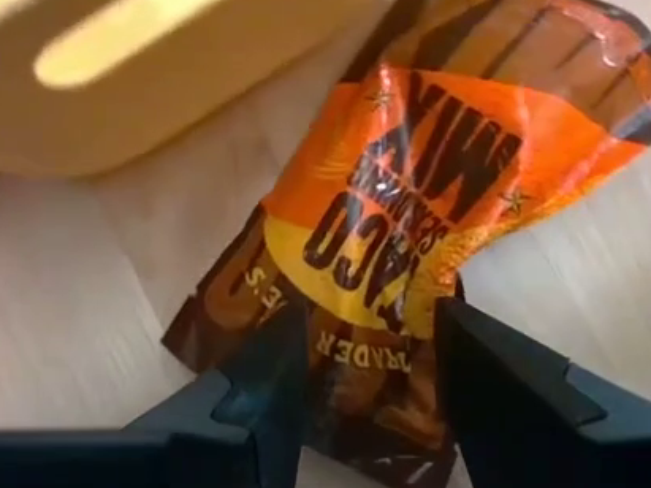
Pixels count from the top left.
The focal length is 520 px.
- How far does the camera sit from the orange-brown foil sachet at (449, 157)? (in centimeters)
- ~10.2 cm
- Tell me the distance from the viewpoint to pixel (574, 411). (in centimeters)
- ~6.1 cm
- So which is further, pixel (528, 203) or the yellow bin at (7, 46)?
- pixel (528, 203)
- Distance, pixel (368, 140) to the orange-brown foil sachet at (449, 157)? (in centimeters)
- ~1.7 cm
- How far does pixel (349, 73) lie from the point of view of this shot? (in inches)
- ~4.5 in
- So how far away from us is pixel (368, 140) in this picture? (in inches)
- ~4.1 in
